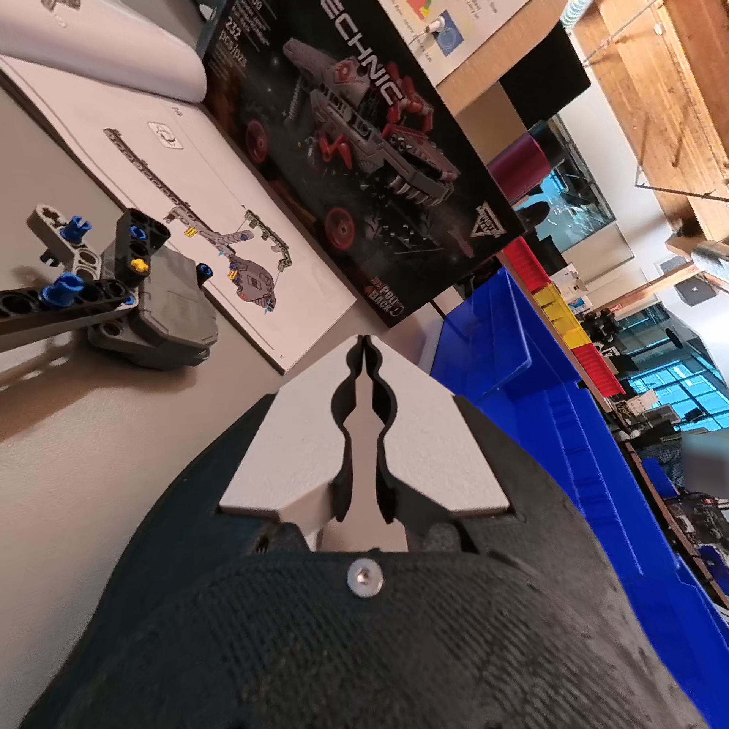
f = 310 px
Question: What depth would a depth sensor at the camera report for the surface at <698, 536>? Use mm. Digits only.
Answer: 2238

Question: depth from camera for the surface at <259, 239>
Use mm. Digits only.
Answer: 221

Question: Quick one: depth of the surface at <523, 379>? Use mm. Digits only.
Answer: 475

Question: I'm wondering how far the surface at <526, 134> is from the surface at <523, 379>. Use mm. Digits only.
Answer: 319

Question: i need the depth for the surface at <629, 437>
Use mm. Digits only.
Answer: 3254

